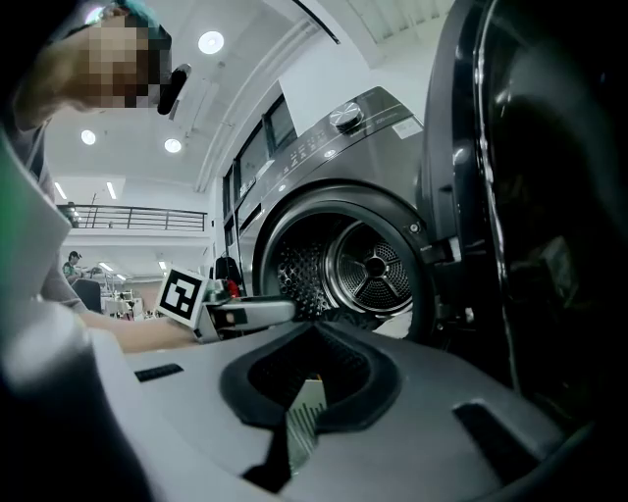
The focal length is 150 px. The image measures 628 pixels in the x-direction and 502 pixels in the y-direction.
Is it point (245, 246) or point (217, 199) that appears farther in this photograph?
point (217, 199)

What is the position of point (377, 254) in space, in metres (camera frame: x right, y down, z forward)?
(0.298, 0.023, 0.653)

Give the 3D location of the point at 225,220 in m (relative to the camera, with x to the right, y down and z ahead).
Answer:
(-2.568, -0.859, 3.903)

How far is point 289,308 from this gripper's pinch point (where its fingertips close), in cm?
7.2

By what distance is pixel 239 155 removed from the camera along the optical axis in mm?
3759

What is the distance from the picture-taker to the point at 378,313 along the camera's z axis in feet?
2.077

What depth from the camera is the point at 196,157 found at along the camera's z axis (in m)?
3.680

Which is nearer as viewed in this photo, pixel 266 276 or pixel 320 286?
pixel 266 276

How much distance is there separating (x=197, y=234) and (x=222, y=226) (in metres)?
1.114

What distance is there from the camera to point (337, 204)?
25.8 centimetres

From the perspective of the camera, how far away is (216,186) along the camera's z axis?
4.140 meters

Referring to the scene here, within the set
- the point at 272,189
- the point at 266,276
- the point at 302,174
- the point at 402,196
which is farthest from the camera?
the point at 266,276

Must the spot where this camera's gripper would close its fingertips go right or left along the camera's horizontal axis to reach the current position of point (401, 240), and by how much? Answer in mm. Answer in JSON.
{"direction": "right", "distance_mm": 133}

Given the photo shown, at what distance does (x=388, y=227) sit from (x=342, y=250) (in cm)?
56.8

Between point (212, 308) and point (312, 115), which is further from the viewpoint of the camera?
point (312, 115)

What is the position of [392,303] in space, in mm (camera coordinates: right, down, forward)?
(360, 247, 606)

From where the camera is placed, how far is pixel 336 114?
22.1 cm

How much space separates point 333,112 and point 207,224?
18.820ft

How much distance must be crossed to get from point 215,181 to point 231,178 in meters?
0.586

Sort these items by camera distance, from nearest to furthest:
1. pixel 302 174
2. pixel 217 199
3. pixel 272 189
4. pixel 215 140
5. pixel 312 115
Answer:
pixel 302 174, pixel 272 189, pixel 312 115, pixel 215 140, pixel 217 199

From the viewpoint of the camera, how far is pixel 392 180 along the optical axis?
0.184 m

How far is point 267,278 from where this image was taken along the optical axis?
41.2 cm

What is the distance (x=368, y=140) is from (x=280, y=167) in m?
0.218

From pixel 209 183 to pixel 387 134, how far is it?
20.892ft

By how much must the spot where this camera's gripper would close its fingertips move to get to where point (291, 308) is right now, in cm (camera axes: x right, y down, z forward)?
(-1.9, 2.0, 6.7)

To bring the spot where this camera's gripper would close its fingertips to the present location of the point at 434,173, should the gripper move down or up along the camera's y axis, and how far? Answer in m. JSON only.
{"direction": "up", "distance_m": 0.124}

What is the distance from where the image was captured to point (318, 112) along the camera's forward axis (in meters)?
1.342
